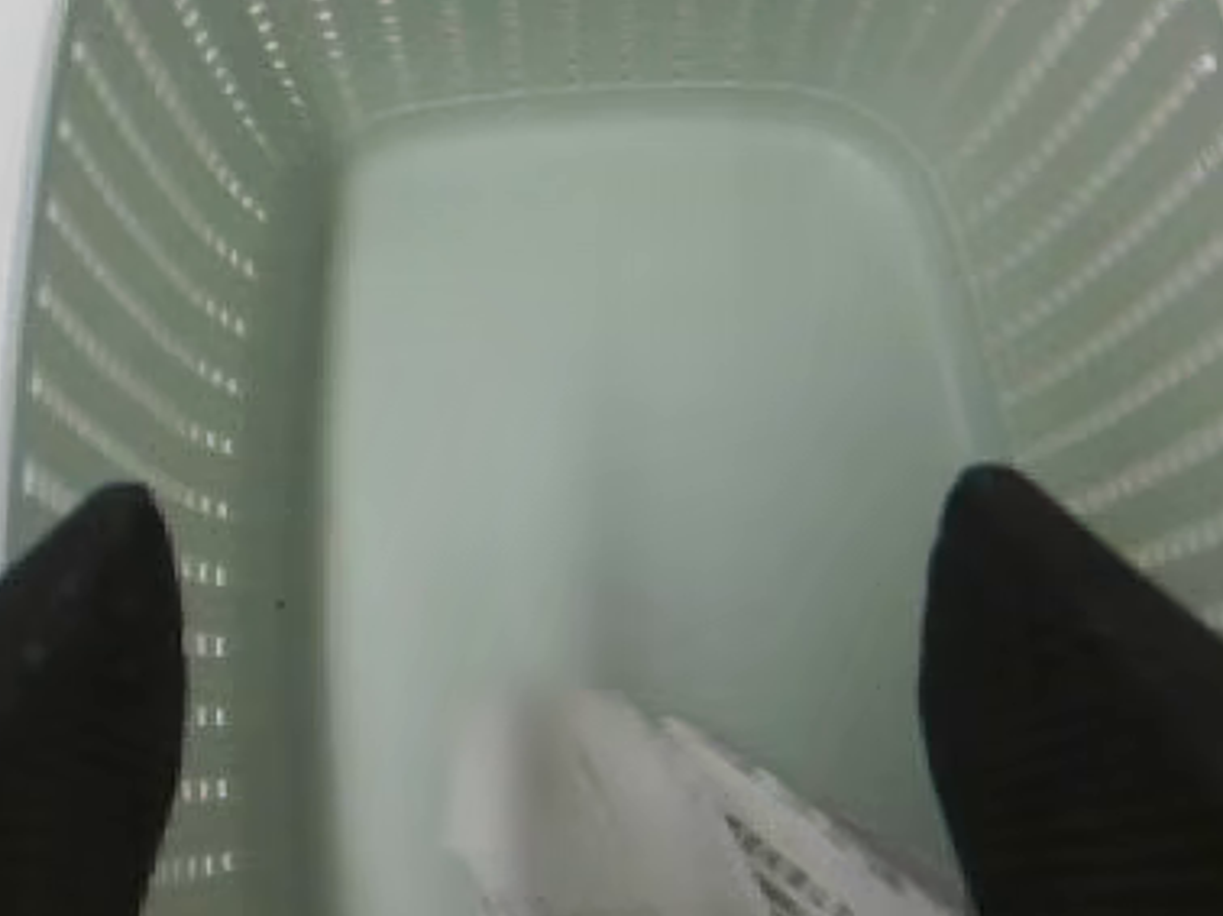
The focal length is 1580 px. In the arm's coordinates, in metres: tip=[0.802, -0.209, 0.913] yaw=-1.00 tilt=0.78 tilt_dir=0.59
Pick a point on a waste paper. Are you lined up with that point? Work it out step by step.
Waste paper: pixel (700, 911)
Spot straight below the gripper: (565, 729)
Error right in the picture ≈ 0.020 m
Error up in the picture ≈ -0.027 m
Picture right, in the arm's axes = (cos(yaw), sin(yaw)) = (cos(-1.00), sin(-1.00)) = (0.540, -0.841)
Picture up, in the arm's axes = (-sin(yaw), cos(yaw)) = (0.841, 0.540)
Move = error right · picture right + error up · picture up = 0.020 · (0.540, -0.841) + (-0.027) · (0.841, 0.540) = (-0.012, -0.031) m
Target = tip + move = (0.802, -0.209) + (-0.012, -0.031) = (0.790, -0.240) m
Length of the move = √((-0.012)² + (-0.031)²) = 0.033 m
Lined up (within 0.02 m)? 0.033 ≥ 0.02, so no
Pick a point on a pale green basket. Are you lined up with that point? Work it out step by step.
Pale green basket: pixel (182, 37)
Spot straight below the gripper: (565, 729)
Error right in the picture ≈ -0.052 m
Error up in the picture ≈ 0.091 m
Picture right, in the arm's axes = (cos(yaw), sin(yaw)) = (cos(-1.00), sin(-1.00)) = (0.540, -0.841)
Picture up, in the arm's axes = (-sin(yaw), cos(yaw)) = (0.841, 0.540)
Move = error right · picture right + error up · picture up = -0.052 · (0.540, -0.841) + 0.091 · (0.841, 0.540) = (0.048, 0.093) m
Target = tip + move = (0.802, -0.209) + (0.048, 0.093) = (0.850, -0.116) m
Length of the move = √(0.048² + 0.093²) = 0.105 m
Lined up (within 0.02 m)? 0.105 ≥ 0.02, so no
